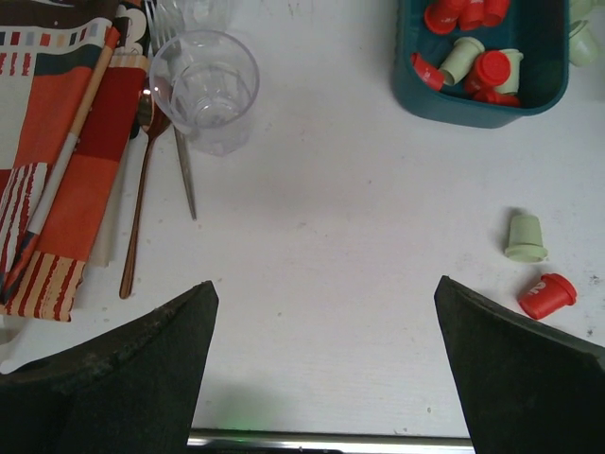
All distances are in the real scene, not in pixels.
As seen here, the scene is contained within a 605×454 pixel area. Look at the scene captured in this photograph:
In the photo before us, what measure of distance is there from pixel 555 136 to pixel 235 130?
35.3 cm

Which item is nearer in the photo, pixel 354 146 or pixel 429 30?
pixel 354 146

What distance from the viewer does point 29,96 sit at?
340 millimetres

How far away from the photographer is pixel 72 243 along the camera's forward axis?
0.318 metres

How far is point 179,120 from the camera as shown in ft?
0.940

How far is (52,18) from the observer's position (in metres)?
0.356

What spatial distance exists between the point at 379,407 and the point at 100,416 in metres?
0.329

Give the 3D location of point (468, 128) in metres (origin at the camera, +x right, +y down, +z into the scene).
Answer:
(0.179, -0.109, 0.400)

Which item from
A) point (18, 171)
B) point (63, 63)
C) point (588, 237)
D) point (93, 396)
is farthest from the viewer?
point (588, 237)

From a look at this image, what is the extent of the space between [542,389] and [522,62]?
1.411 feet

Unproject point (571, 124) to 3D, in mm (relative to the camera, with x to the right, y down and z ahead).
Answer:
(303, -117, 413)

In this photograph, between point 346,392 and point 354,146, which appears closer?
point 346,392

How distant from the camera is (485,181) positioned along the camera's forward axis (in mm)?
393

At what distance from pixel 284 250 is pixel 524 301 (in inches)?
9.58

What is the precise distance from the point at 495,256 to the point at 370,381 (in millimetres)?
182

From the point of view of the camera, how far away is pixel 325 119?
38.6cm

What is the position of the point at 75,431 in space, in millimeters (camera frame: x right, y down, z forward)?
(-40, 35, 64)

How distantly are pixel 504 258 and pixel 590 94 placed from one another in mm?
226

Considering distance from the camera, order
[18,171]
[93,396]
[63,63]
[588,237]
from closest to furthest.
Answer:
[93,396] → [18,171] → [63,63] → [588,237]

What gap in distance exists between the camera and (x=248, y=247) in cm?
36.0

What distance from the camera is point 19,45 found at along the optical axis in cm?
35.0

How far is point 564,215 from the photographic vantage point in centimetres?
39.6
